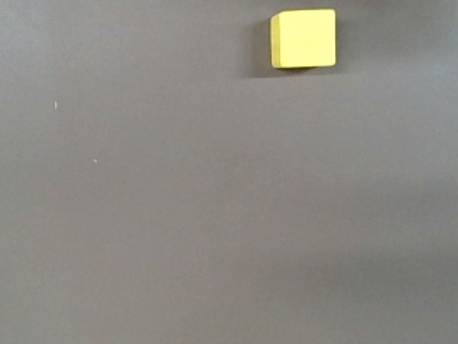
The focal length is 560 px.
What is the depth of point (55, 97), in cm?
55.5
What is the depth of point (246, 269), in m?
0.579
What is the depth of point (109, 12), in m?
0.541
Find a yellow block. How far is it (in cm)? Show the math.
Pixel: (304, 38)
Opposite edges: (302, 9), (302, 68)
Size in pixels = 68 - 9 = 59 px
True size ≈ 5.2 cm
Distance = focal length · true size / size in pixels = 560 · 5.2 / 59 = 49.4 cm
